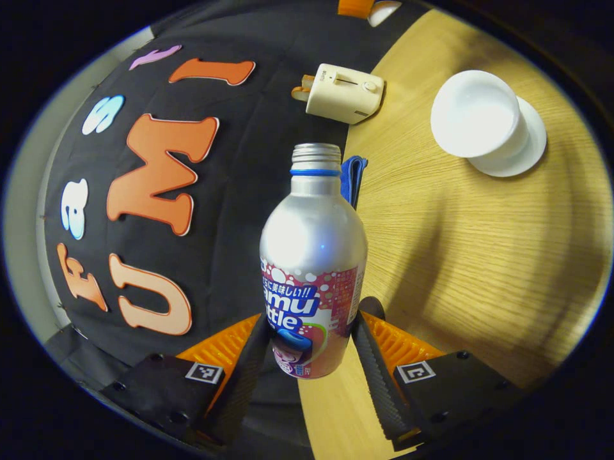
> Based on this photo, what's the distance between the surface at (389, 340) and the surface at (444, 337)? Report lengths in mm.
86 mm
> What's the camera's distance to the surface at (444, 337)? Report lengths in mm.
124 mm
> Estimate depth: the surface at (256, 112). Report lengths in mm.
462 mm
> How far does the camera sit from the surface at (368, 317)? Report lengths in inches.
5 in
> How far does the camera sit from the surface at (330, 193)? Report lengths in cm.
10 cm
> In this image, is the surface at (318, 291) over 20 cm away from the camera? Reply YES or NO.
NO
